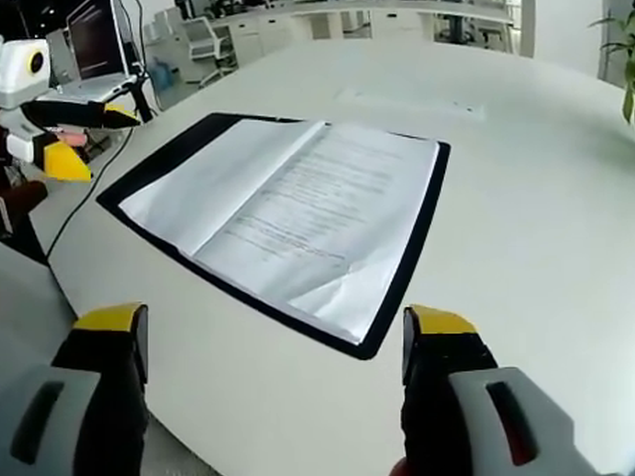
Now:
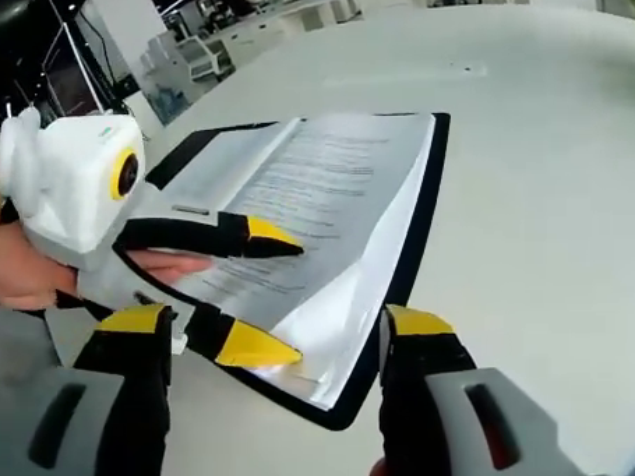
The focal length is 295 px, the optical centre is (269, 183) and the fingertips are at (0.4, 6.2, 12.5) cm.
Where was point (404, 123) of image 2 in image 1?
[415, 145]
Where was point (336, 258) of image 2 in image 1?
[364, 237]
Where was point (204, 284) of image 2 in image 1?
[247, 242]
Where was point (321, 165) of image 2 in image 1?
[347, 164]
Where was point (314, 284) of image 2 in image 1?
[348, 256]
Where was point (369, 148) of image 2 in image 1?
[386, 158]
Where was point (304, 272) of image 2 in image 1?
[339, 244]
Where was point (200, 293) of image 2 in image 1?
[243, 252]
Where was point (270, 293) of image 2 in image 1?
[312, 256]
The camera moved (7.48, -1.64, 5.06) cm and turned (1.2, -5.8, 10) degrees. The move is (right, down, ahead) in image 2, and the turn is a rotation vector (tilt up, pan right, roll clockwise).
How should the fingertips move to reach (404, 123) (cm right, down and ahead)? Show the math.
Same point in image 1: (415, 145)
Lens distortion: too large to triangulate
Depth ≈ 30.0 cm
Right of the camera ≈ 14.9 cm
Down from the camera ≈ -6.7 cm
Offset = (right, down, depth) - fingertips = (14.9, -6.7, 30.0) - (0.4, 6.2, 12.5) = (14.5, -12.9, 17.5) cm
Between the fingers? no
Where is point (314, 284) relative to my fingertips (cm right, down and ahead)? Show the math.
Same point in image 1: (348, 256)
Lens distortion: small
Without the rotation = (348, 256) rotated by (-1.2, 5.8, -10) degrees = (394, 247)
Shift in x = 394 - 314 = 80 px
Pixels from centre = 394 - 269 = 125 px
Depth = (focal length * move right - pixels from centre * move ahead) / shift = (295 * 7.48 - 125 * 5.06) / 80 = (2206.6 - 632.5) / 80 = 1574.1 / 80 = 19.7 cm
Right of the camera ≈ 3.2 cm
Down from the camera ≈ 7.1 cm
Offset = (right, down, depth) - fingertips = (3.2, 7.1, 19.7) - (0.4, 6.2, 12.5) = (2.8, 0.9, 7.2) cm
Between the fingers? no
